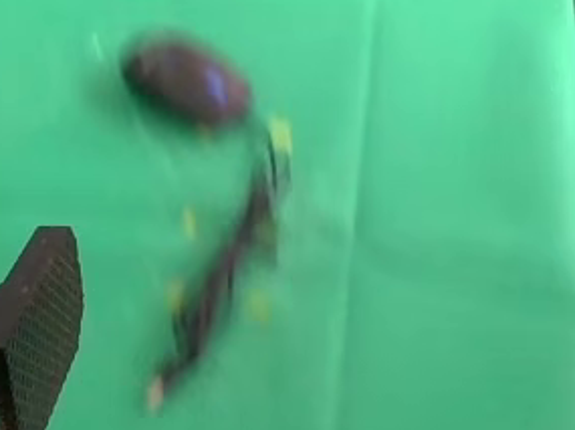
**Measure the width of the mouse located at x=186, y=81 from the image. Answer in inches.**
2.2

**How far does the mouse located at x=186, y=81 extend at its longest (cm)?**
10.1

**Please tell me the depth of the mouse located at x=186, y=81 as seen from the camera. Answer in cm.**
62.6

